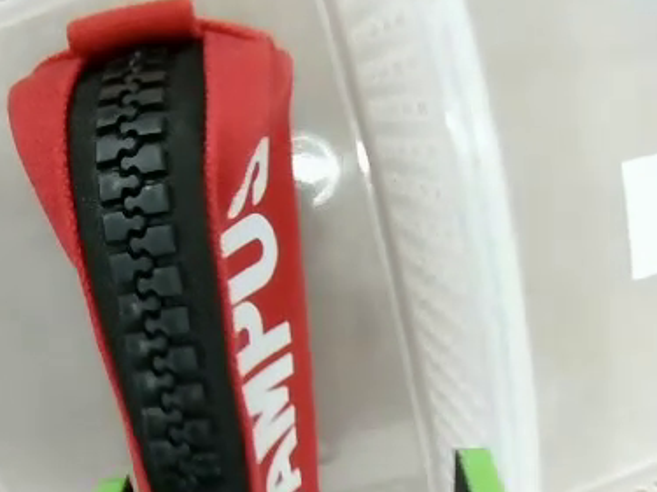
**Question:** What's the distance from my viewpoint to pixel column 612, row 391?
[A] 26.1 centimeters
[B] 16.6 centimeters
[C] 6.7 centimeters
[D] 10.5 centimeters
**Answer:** A

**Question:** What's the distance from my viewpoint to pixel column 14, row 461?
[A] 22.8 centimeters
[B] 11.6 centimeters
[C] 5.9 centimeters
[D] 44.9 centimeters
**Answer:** A

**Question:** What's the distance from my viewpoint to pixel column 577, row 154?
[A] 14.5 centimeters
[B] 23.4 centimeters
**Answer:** B

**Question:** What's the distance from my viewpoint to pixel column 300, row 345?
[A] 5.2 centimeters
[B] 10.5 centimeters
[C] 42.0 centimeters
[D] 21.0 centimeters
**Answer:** D

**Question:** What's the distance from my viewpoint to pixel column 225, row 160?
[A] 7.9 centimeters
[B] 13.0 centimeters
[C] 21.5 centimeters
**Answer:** B

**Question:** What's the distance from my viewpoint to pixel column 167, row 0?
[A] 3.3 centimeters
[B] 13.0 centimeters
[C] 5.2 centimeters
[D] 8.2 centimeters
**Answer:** B

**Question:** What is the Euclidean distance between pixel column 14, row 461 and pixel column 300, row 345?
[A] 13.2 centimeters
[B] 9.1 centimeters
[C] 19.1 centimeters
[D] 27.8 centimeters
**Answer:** A

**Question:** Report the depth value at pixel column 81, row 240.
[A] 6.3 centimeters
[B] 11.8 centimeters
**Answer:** B

